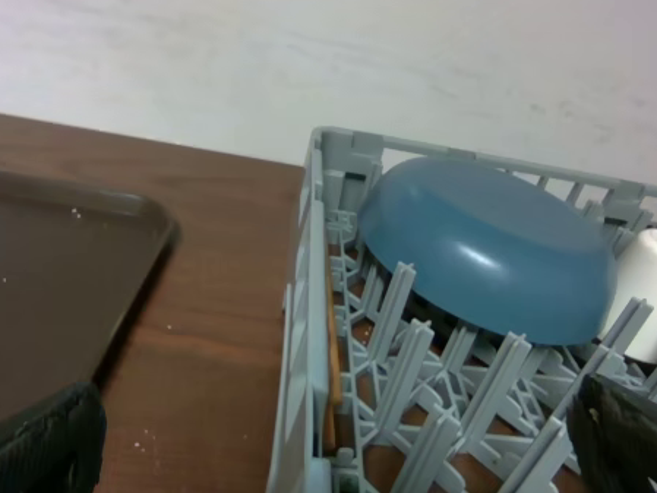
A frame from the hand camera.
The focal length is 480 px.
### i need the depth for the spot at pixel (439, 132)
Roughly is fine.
59 centimeters from the camera.

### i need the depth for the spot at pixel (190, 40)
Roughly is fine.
53 centimeters from the camera.

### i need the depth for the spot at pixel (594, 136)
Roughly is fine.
59 centimeters from the camera.

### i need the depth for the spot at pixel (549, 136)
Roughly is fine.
59 centimeters from the camera.

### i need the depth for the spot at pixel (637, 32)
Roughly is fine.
53 centimeters from the camera.

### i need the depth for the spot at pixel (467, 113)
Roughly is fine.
58 centimeters from the camera.

